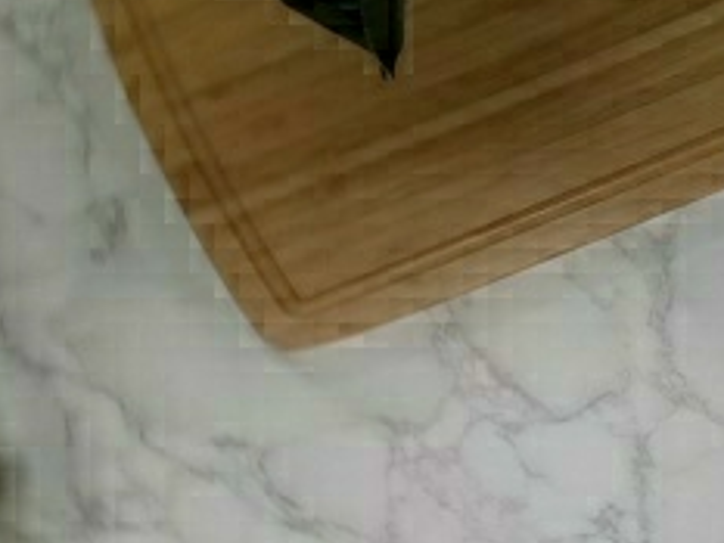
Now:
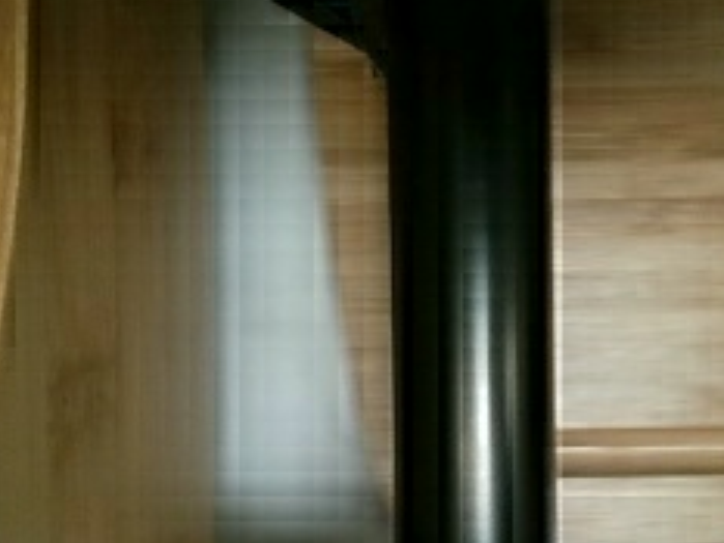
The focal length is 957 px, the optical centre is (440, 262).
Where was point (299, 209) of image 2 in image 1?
[190, 237]
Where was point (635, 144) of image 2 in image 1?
[315, 155]
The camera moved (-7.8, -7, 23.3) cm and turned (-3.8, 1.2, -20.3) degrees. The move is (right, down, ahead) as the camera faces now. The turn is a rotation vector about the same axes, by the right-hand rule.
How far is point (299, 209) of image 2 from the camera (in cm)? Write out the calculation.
Match in image 1: (190, 237)
Lens distortion: small
Without the rotation = (190, 237) rotated by (3.8, -1.2, 20.3) degrees = (203, 84)
Shift in y = 84 - 209 = -125 px
Pixels from centre = 84 - 262 = -178 px
Depth = (focal length * move down - pixels from centre * move ahead) / shift = (957 * (-7) - (-178) * 23.3) / (-125) = (-6699 - (-4147.4)) / (-125) = -2551.6 / (-125) = 20.4 cm
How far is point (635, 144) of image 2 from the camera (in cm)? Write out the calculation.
Match in image 1: (315, 155)
Lens distortion: small
Without the rotation = (315, 155) rotated by (3.8, -1.2, 20.3) degrees = (350, 50)
Shift in x = 350 - 635 = -285 px
Pixels from centre = 350 - 440 = -90 px
Depth = (focal length * move right - pixels from centre * move ahead) / shift = (957 * (-7.8) - (-90) * 23.3) / (-285) = (-7464.6 - (-2097)) / (-285) = -5367.6 / (-285) = 18.8 cm
